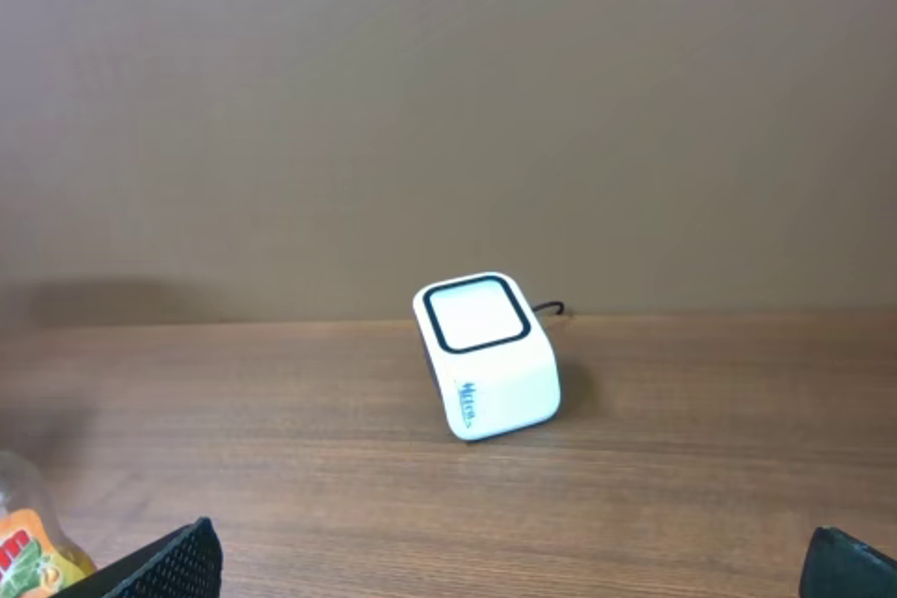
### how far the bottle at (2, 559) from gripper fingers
Something like 272 mm.

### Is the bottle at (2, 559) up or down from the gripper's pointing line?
It's down.

